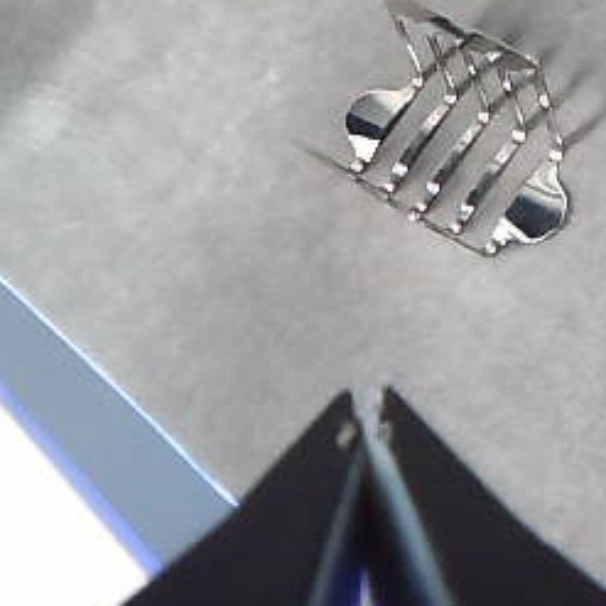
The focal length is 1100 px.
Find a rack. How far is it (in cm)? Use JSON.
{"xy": [464, 123], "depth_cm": 47.3}
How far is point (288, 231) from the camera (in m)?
0.49
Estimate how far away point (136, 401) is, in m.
0.49
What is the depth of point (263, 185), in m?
0.50
